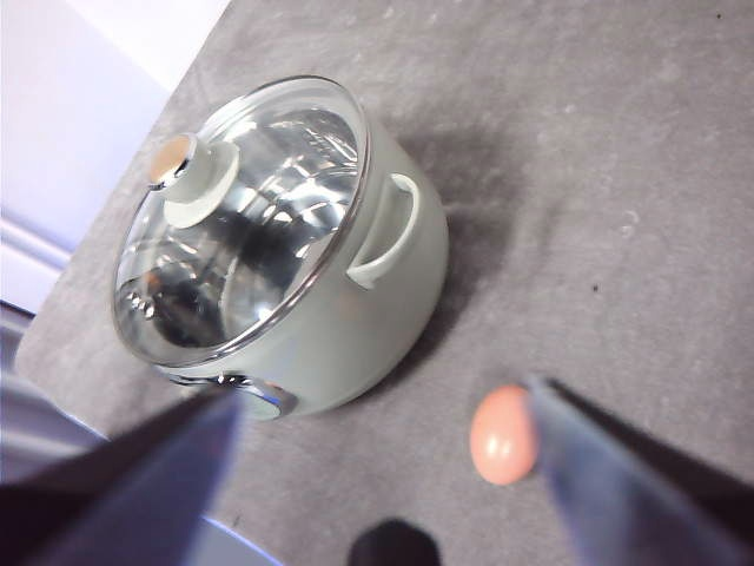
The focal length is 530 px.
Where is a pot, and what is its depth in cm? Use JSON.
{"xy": [389, 283], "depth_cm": 34.4}
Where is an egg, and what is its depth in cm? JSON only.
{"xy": [506, 433], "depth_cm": 31.3}
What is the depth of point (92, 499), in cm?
7.6
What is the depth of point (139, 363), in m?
0.60
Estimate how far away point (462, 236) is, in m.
0.44
